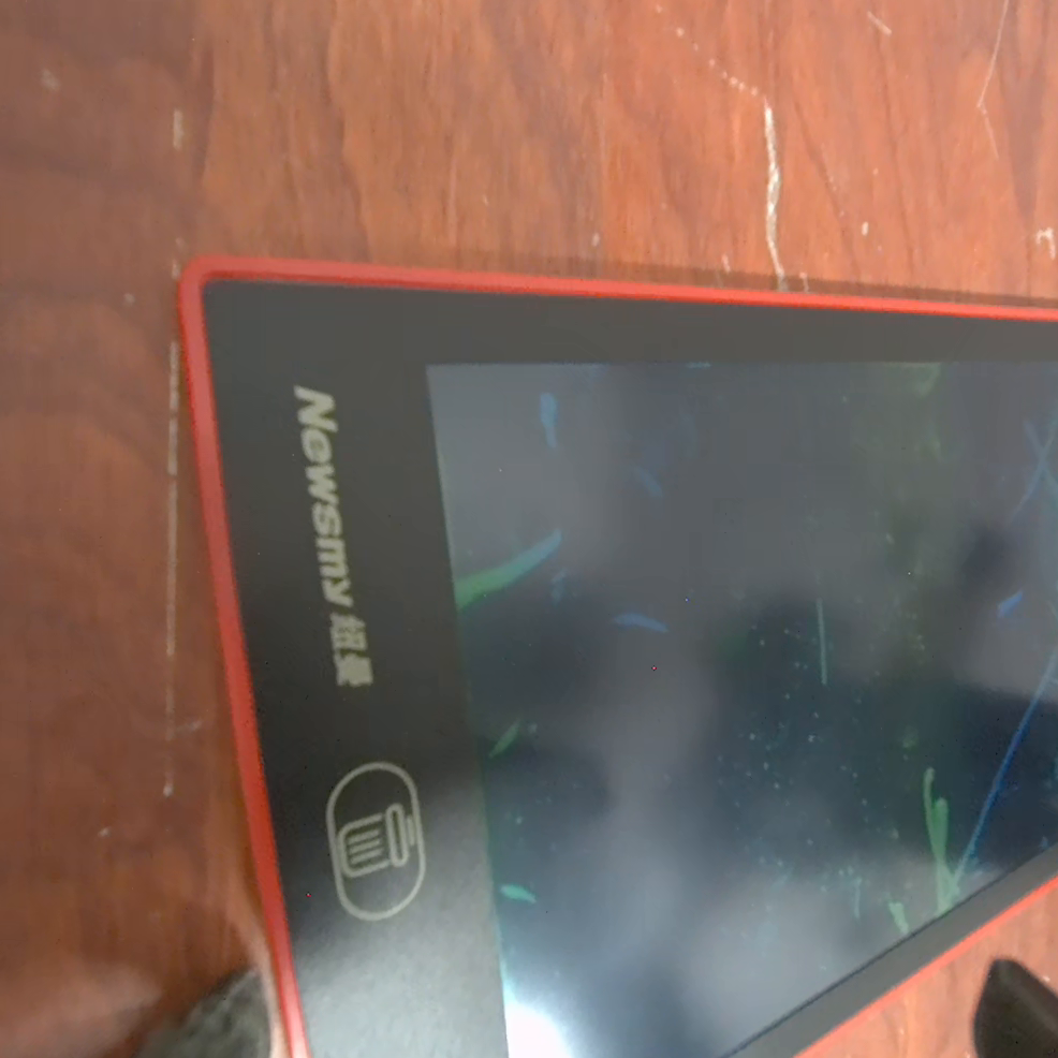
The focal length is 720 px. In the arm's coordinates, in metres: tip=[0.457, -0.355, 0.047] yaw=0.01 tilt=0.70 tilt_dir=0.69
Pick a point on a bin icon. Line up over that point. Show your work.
Bin icon: pixel (376, 839)
Spot straight below the gripper: (551, 909)
Error right in the image ≈ -0.027 m
Error up in the image ≈ 0.017 m
Image right, in the arm's axes = (cos(yaw), sin(yaw)) = (cos(0.01), sin(0.01)) = (1.000, 0.010)
Image up, in the arm's axes = (-sin(yaw), cos(yaw)) = (-0.010, 1.000)
Move = error right * image right + error up * image up = -0.027 * (1.000, 0.010) + 0.017 * (-0.010, 1.000) = (-0.027, 0.017) m
New position = tip + move = (0.457, -0.355) + (-0.027, 0.017) = (0.430, -0.338) m
Length of the move = sqrt((-0.027)^2 + 0.017^2) = 0.032 m
Lined up already (within 0.02 m)? 0.032 >= 0.02, so no
